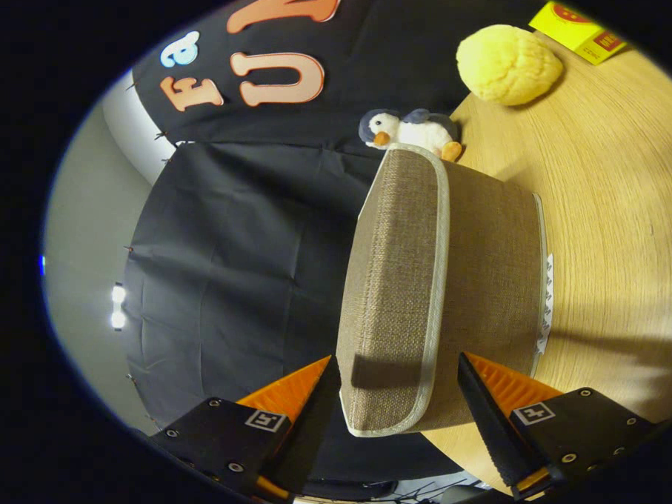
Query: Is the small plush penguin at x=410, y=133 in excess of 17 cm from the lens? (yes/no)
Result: yes
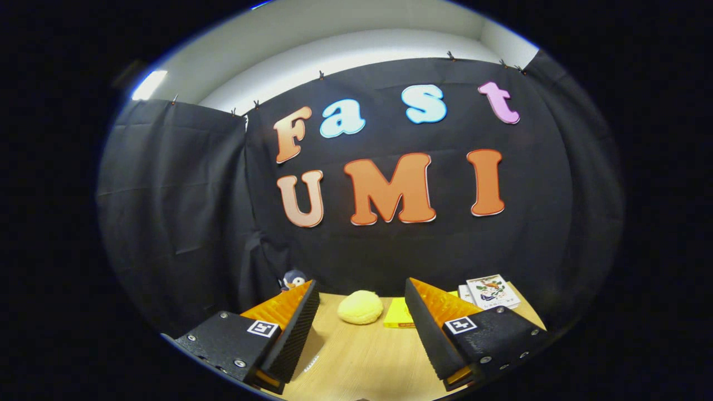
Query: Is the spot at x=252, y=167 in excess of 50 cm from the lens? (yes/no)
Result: yes
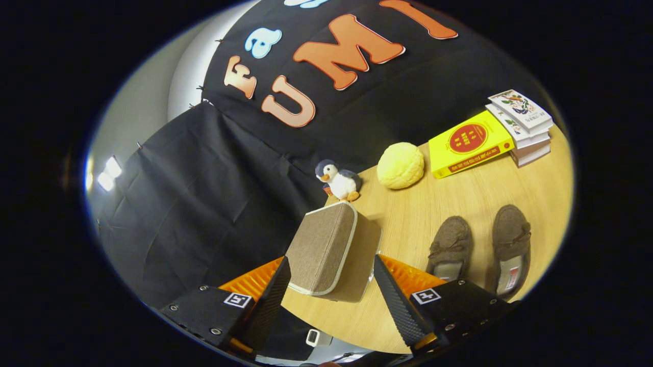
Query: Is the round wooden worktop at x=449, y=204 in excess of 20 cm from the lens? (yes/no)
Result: yes
